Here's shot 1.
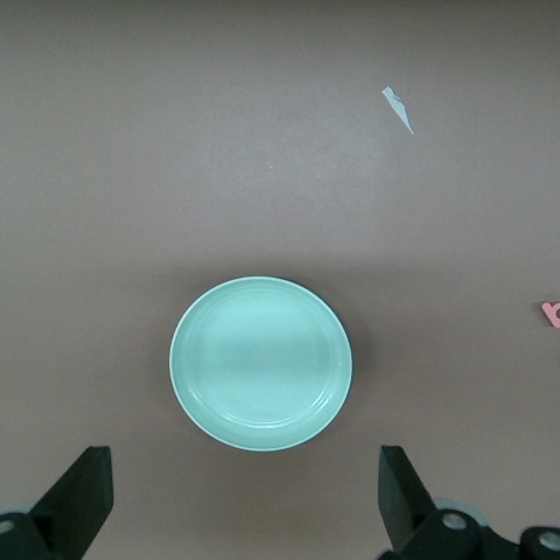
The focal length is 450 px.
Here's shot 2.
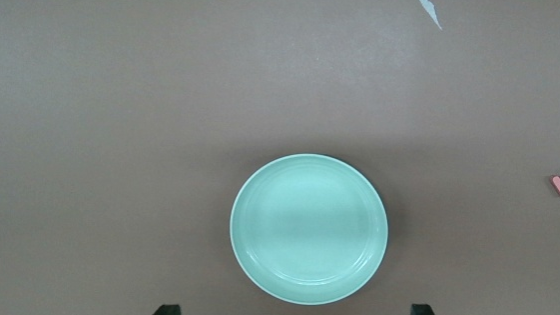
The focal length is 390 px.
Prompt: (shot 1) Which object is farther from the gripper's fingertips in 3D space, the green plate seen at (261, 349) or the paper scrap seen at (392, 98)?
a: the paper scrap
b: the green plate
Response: a

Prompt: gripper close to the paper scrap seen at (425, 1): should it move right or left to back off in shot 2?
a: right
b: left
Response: b

